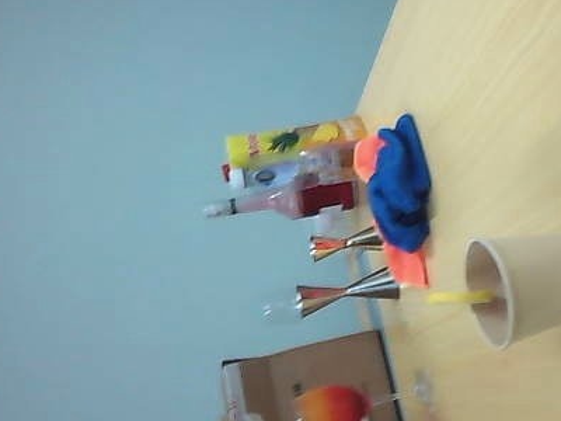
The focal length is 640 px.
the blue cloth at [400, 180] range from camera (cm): 78.7
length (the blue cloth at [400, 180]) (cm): 16.7
